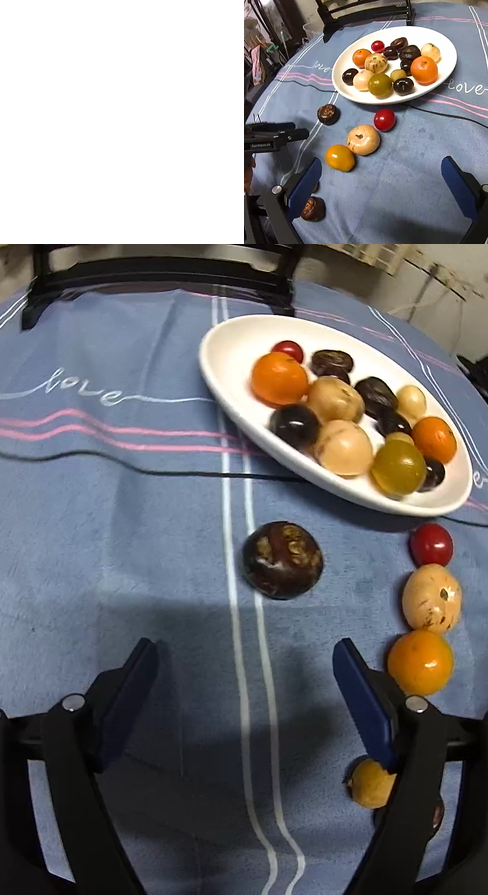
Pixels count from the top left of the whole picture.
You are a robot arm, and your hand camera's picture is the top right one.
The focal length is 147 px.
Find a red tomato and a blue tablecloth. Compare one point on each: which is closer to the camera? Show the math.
Red tomato: at (384, 119), depth: about 20.6 cm
Blue tablecloth: at (432, 164), depth: about 17.3 cm
Compare the depths: 17.3 < 20.6
Answer: blue tablecloth
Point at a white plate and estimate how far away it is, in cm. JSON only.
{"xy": [446, 42], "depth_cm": 25.7}
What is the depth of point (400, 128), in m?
0.216
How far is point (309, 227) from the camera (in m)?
0.153
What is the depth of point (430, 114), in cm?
21.2
